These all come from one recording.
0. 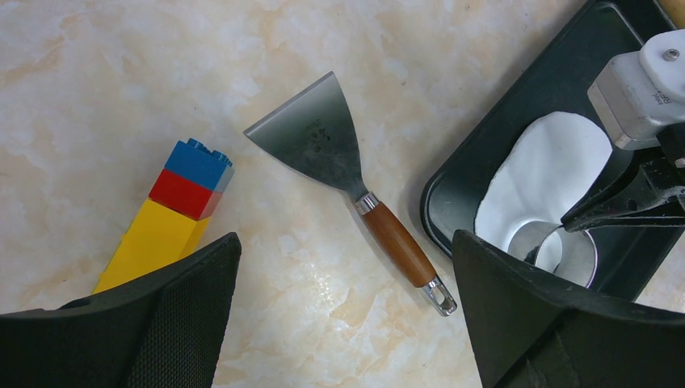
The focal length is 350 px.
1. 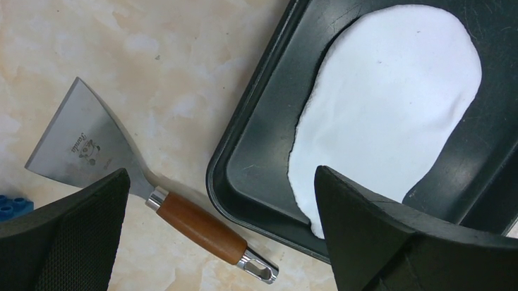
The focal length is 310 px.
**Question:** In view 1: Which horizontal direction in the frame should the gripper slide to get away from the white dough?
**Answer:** left

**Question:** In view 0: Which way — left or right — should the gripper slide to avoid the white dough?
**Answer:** left

